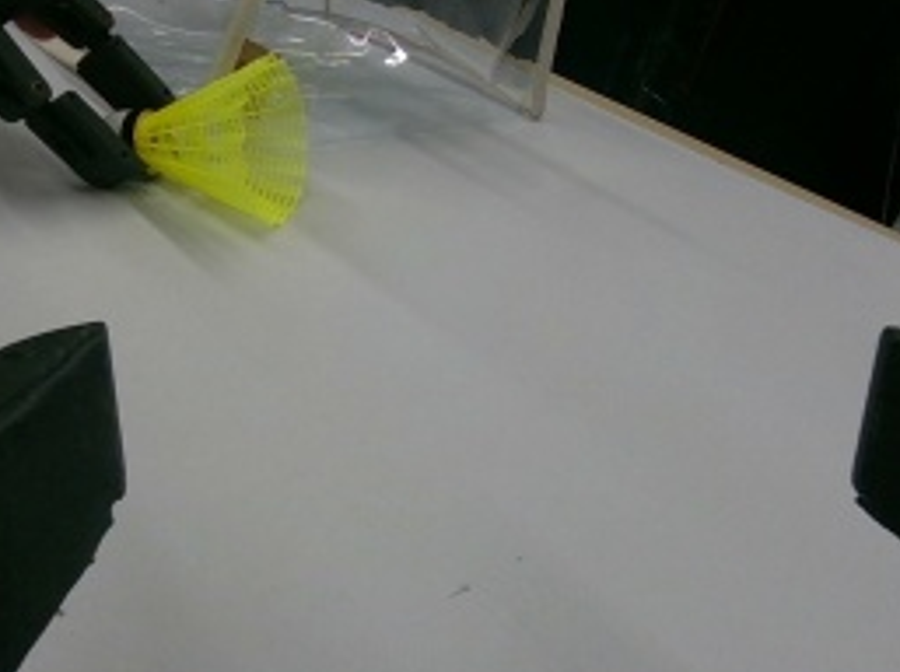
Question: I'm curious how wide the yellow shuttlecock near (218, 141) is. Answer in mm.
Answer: 55 millimetres

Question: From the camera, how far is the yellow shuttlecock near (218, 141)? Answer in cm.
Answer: 28.2 centimetres

